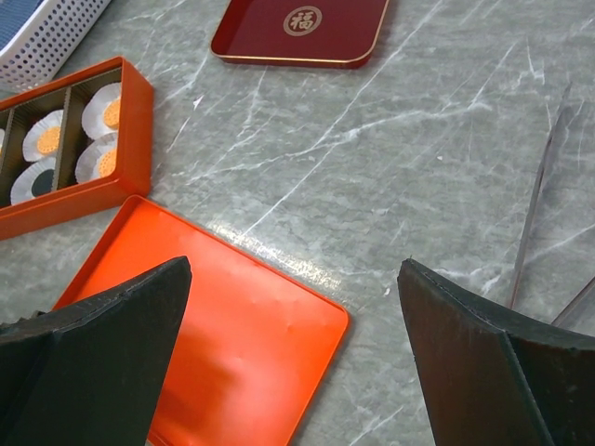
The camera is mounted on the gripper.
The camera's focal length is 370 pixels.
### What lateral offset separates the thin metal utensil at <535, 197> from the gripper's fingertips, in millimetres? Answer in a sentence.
To be in line with the thin metal utensil at <535, 197>, the fingertips should slide 224 millimetres to the right.

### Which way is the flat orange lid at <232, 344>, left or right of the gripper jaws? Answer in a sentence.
From the hand's current position, the flat orange lid at <232, 344> is to the left.

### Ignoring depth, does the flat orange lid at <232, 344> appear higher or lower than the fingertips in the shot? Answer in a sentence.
The flat orange lid at <232, 344> is lower in the shot.

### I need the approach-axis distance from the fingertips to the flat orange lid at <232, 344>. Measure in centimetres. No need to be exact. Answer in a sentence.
Along where the gripper points, the separation between its tips and the flat orange lid at <232, 344> is 6 centimetres.

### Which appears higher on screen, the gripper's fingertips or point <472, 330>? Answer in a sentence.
The gripper's fingertips are higher in the picture.

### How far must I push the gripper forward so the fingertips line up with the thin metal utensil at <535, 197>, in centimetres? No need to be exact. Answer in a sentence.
Depth-wise, along the approach, the thin metal utensil at <535, 197> lies in front of the fingers by 16 centimetres.

